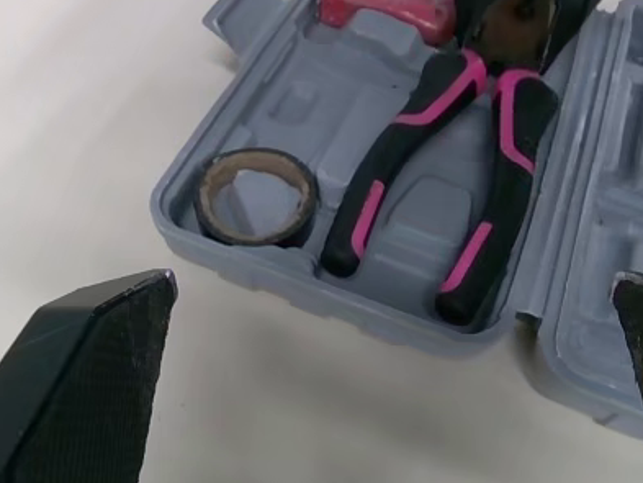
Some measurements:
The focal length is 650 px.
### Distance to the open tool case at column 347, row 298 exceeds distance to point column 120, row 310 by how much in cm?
From the camera, the open tool case at column 347, row 298 is more distant than point column 120, row 310 by 11 cm.

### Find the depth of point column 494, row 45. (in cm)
The range from the camera to point column 494, row 45 is 24 cm.

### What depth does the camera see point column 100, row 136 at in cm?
Relative to the camera, point column 100, row 136 sits at a depth of 24 cm.

